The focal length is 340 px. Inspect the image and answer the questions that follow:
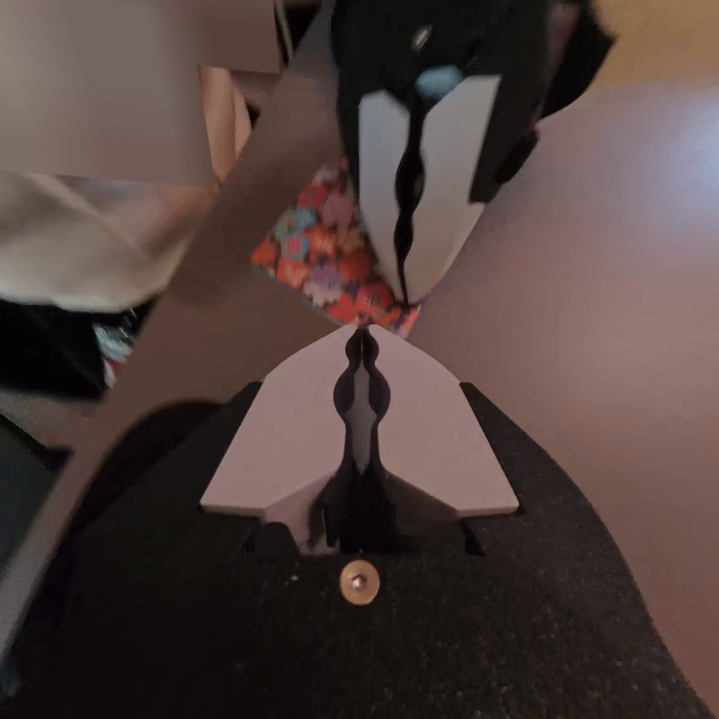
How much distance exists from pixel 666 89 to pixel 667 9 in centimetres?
6.8

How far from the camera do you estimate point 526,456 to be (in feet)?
0.245

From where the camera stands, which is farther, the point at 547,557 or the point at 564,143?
the point at 564,143

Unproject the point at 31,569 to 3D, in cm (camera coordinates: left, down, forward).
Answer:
(16.7, 10.7, 17.9)

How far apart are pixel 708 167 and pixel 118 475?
13.35 inches

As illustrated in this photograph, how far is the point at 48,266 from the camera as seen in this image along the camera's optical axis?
0.806 feet

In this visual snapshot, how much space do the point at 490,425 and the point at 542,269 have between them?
128mm

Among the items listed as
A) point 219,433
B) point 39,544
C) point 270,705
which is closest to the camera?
point 270,705

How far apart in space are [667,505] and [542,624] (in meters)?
0.139

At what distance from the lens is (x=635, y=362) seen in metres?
0.154

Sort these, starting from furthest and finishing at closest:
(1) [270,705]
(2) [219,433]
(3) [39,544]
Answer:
1. (3) [39,544]
2. (2) [219,433]
3. (1) [270,705]

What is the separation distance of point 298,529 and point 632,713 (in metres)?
0.055

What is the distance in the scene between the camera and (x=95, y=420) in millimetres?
196

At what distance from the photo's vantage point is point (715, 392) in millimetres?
145

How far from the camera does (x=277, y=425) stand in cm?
8.3

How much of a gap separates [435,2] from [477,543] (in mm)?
172

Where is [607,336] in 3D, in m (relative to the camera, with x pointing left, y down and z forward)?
(-0.120, -0.012, 0.159)

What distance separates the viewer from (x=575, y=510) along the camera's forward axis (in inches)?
2.53

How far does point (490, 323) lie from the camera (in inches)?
6.73

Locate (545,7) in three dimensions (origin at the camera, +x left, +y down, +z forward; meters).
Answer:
(-0.059, -0.112, 0.102)

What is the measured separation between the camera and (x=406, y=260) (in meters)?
0.158

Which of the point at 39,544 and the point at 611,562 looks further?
the point at 39,544

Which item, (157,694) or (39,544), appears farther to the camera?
(39,544)
